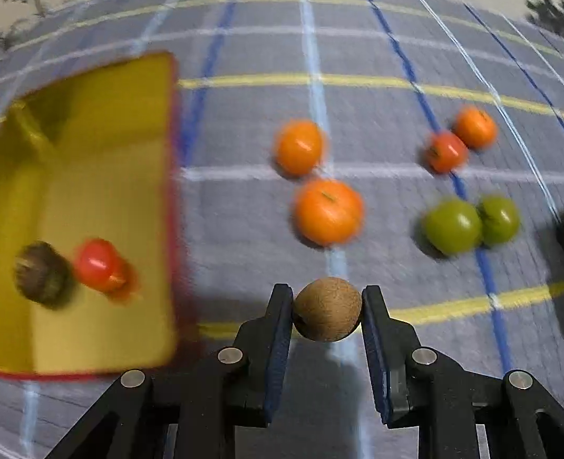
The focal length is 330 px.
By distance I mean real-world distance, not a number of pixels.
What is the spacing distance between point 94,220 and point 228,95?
0.511 feet

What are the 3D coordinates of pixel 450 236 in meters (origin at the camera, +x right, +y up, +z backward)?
(0.099, -0.005, -0.174)

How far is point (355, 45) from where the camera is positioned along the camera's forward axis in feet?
1.040

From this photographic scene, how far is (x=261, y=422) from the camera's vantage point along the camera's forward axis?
69 millimetres

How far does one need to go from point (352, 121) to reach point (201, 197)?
137mm

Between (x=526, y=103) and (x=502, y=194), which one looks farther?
(x=526, y=103)

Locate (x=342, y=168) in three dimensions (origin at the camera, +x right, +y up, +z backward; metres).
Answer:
(0.044, 0.044, -0.230)

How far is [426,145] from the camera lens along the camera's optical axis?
24.2cm

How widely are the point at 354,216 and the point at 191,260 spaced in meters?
0.102

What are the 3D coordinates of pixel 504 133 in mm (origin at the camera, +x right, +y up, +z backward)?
(218, 94, -255)

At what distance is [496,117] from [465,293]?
207 mm

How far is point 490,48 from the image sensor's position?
0.348 metres

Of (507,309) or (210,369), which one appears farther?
(507,309)

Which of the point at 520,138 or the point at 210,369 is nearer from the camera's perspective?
the point at 210,369

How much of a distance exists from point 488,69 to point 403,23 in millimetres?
135

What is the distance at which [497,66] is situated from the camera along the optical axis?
12.66 inches

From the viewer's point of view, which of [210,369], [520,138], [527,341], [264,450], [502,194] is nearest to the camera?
[210,369]

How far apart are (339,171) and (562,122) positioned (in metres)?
0.321

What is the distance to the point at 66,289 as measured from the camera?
184 millimetres

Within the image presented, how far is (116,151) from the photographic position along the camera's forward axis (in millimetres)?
238

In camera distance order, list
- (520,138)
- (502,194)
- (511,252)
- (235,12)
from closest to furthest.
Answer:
1. (511,252)
2. (502,194)
3. (520,138)
4. (235,12)

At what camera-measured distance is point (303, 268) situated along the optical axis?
7.64 inches

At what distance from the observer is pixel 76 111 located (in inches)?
9.83
